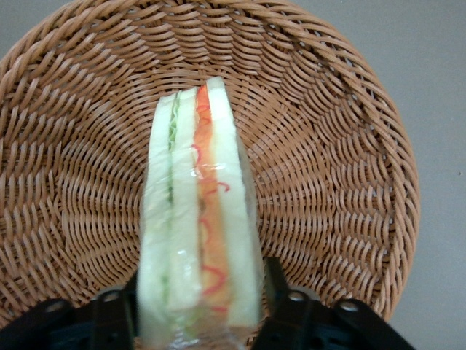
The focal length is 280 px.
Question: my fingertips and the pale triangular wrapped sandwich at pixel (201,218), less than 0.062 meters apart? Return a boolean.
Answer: True

